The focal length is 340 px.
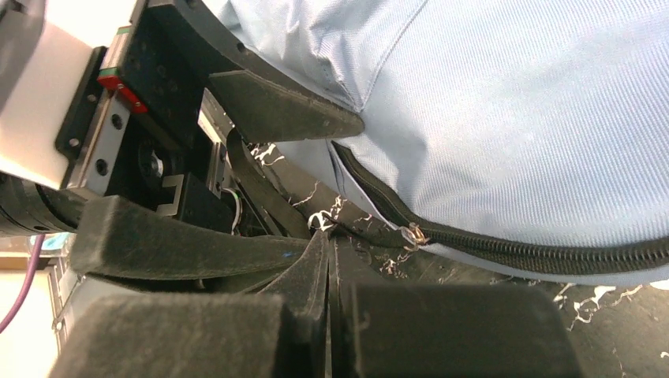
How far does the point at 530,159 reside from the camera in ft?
0.46

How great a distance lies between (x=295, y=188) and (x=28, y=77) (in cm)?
30.7

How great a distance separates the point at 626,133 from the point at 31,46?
0.20 metres

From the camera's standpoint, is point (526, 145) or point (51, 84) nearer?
point (51, 84)

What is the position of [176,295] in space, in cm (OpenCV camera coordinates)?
(-1.6, 1.0, 3.4)

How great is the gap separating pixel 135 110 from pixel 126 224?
2.37 inches

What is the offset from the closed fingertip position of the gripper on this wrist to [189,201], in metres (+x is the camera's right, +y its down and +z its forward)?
(-0.066, -0.015, 0.009)

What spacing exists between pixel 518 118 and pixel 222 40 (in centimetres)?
13.9

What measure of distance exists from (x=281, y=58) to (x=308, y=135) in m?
0.06

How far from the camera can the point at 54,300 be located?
0.74 m

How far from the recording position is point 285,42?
0.732 feet

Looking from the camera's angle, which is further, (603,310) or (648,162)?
(603,310)

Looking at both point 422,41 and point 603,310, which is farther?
point 603,310

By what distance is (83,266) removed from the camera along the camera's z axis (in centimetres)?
9.1

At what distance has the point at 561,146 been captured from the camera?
5.18 inches

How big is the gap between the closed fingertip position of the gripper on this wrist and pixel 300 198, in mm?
254

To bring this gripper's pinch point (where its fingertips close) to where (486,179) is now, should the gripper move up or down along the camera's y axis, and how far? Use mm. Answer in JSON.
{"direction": "up", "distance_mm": 25}

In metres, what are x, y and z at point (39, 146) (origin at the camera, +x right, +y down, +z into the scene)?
(-0.095, -0.015, 0.109)

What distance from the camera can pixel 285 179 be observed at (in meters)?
0.42

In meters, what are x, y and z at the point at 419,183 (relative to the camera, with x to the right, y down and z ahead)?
(0.043, -0.005, 0.174)

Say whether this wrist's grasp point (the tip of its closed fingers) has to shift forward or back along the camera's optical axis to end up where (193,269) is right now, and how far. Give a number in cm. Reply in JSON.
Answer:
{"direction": "back", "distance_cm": 2.9}

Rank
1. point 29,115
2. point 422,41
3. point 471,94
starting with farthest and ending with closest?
point 422,41, point 471,94, point 29,115

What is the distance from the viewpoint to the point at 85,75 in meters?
0.12

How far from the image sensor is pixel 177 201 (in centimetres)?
15.4

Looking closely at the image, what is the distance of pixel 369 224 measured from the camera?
34.5 centimetres

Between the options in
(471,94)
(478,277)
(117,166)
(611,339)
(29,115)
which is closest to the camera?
(29,115)

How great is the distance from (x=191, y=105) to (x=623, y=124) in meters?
0.18
